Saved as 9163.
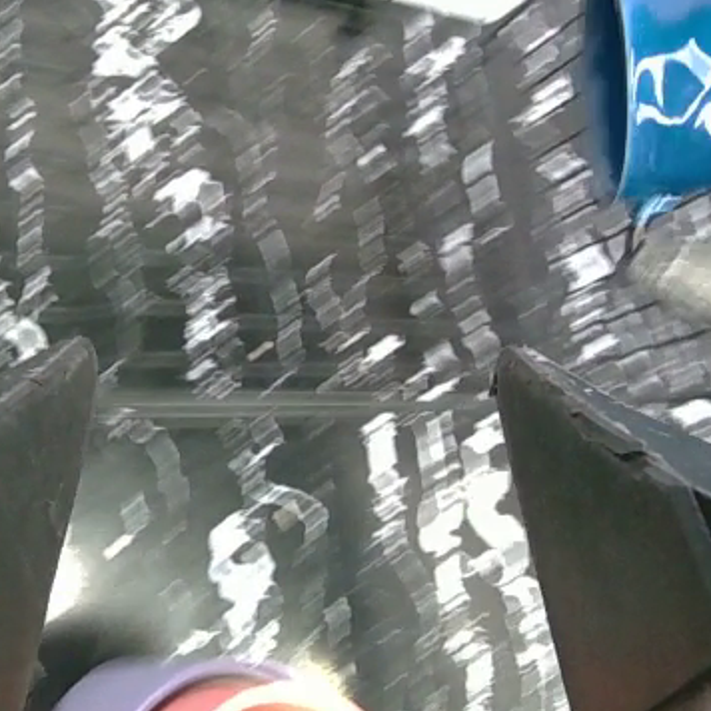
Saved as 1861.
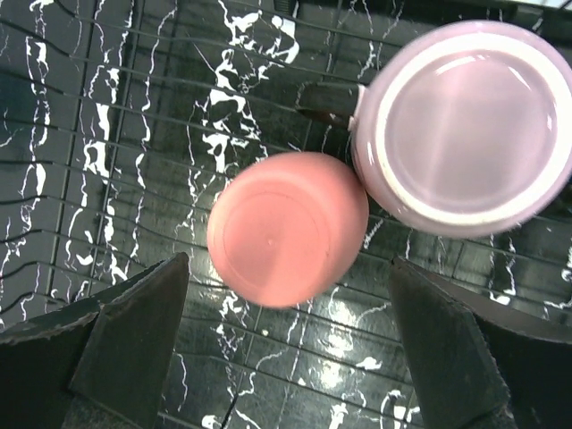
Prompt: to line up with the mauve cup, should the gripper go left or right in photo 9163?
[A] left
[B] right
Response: [A]

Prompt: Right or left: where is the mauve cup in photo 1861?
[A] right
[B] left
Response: [A]

